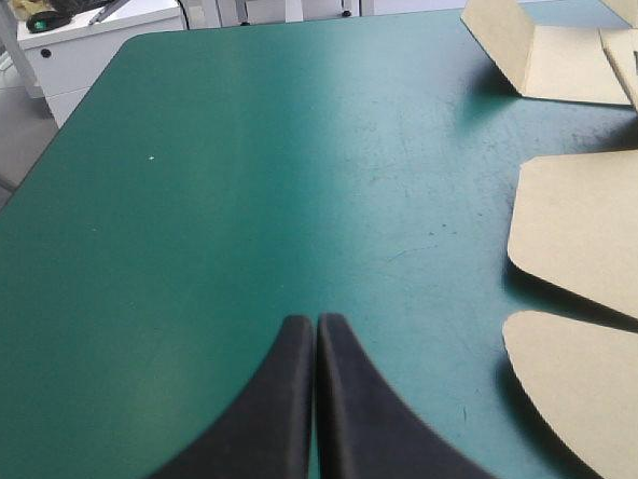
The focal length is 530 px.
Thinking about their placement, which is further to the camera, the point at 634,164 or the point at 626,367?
the point at 634,164

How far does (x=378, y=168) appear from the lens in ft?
1.451

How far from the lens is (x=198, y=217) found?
41.8cm

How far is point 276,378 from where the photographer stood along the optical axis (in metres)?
0.089

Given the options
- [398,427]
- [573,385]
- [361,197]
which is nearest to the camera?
[398,427]

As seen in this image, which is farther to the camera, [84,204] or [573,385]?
[84,204]

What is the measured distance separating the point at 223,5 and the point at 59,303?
170.8 centimetres

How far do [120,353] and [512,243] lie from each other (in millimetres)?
264

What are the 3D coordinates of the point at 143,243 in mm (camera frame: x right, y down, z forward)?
(-132, 3, 401)

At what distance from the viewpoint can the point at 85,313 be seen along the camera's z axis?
35.5 cm

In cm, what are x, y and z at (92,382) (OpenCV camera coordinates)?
(-13.3, 8.3, 31.7)

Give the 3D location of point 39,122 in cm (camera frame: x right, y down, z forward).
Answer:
(-109.5, -46.0, 207.7)

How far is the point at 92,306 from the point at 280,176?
178mm

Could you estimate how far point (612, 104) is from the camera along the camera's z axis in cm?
48.5

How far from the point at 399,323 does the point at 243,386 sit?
0.327 ft

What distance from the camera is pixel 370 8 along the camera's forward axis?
1.621 meters

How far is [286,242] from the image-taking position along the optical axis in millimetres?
388

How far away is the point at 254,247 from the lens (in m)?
0.387

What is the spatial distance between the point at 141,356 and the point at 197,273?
70 millimetres

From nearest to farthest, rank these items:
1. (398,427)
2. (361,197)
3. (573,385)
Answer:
(398,427) → (573,385) → (361,197)

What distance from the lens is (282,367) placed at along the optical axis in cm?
9.2

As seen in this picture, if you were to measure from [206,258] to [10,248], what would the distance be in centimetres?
15.6

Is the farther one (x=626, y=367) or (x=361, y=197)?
(x=361, y=197)
